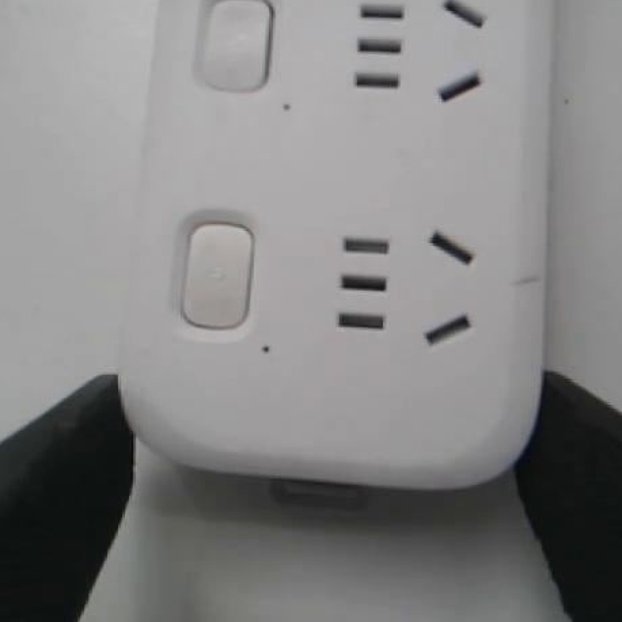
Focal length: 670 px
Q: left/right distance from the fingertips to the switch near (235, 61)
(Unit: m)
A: 0.016m left
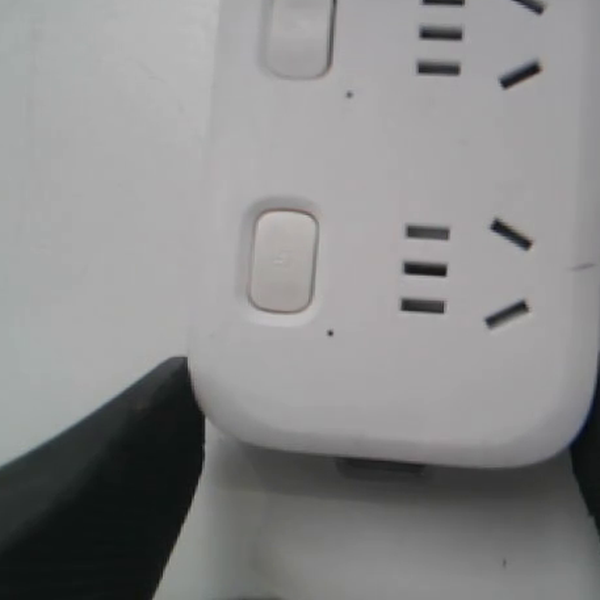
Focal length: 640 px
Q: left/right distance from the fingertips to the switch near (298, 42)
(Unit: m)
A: 0.017m left
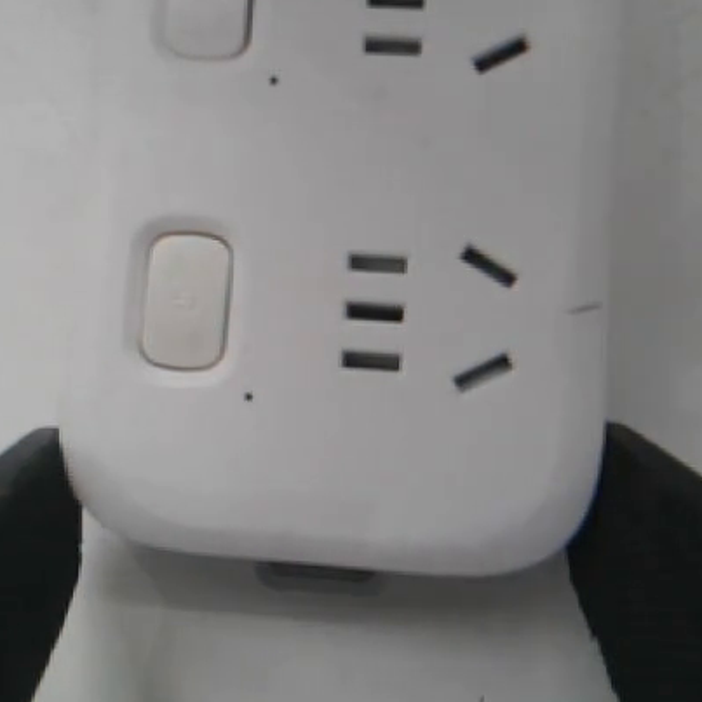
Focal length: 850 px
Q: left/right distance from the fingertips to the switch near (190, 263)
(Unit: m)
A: 0.019m left
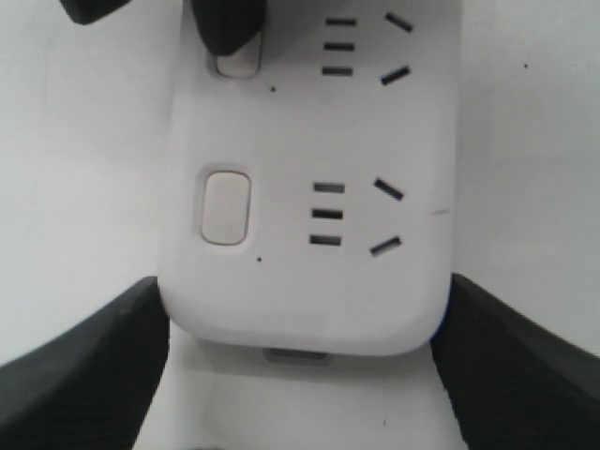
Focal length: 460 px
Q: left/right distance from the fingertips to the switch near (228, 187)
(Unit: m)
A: 0.019m left
